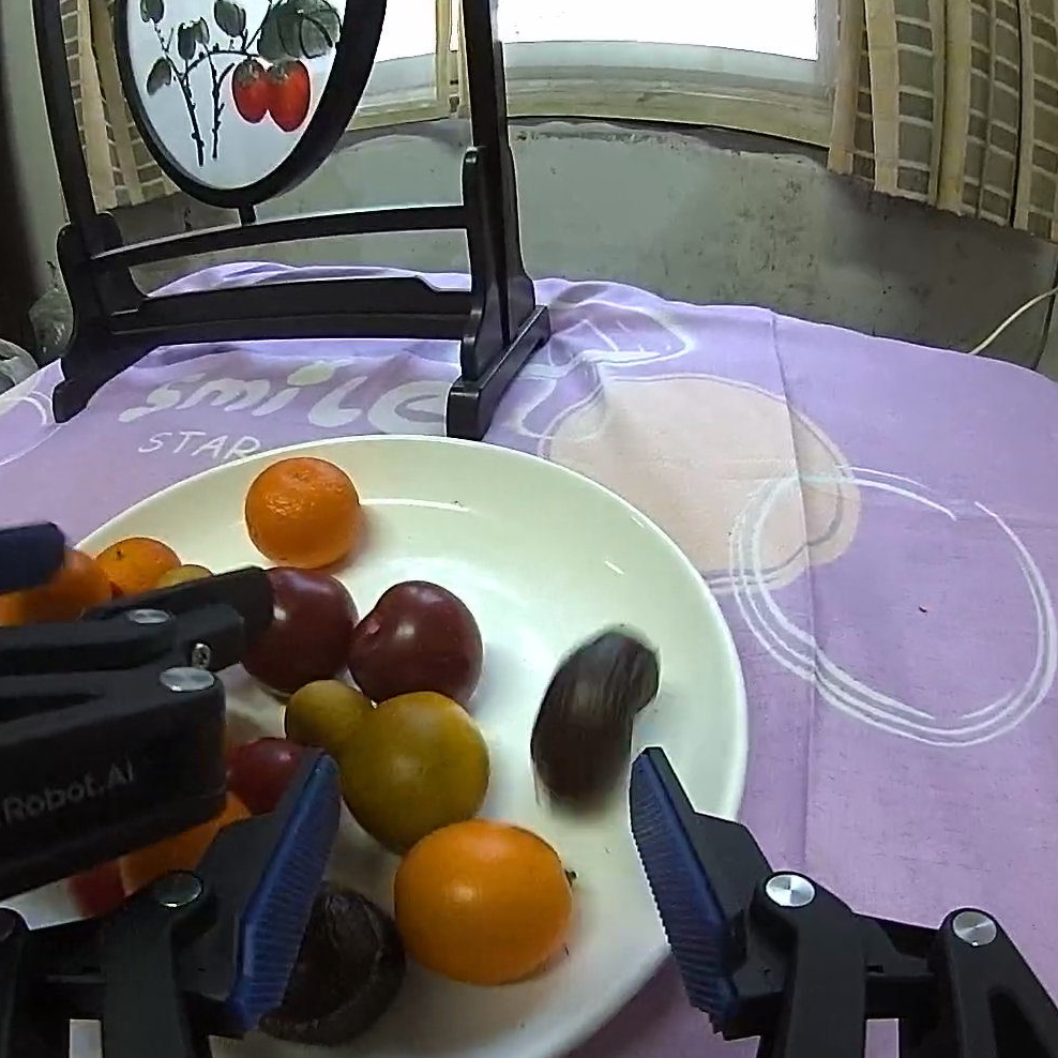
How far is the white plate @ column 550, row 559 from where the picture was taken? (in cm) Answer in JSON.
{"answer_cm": 23.8}

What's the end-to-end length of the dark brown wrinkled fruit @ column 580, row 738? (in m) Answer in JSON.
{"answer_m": 0.047}

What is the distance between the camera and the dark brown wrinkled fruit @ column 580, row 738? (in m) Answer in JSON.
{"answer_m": 0.156}

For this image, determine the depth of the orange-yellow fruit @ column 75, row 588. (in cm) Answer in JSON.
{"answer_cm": 16.6}

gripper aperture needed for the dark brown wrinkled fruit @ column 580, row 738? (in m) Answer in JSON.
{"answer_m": 0.023}

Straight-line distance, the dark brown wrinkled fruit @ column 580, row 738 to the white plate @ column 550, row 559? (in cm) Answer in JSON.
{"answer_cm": 9.5}

